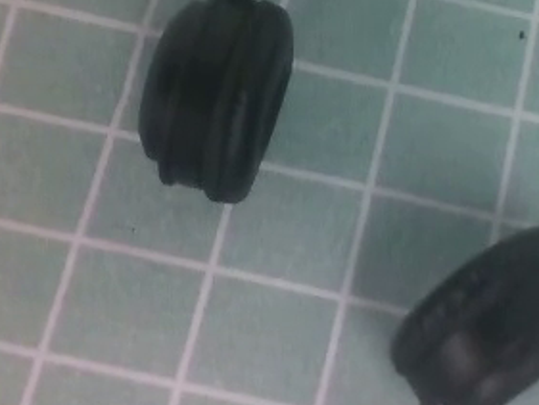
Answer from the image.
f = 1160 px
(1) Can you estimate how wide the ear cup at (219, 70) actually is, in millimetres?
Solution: 46 mm.
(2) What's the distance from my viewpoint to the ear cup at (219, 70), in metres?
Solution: 0.380 m.
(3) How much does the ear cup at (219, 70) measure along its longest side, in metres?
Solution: 0.066 m.
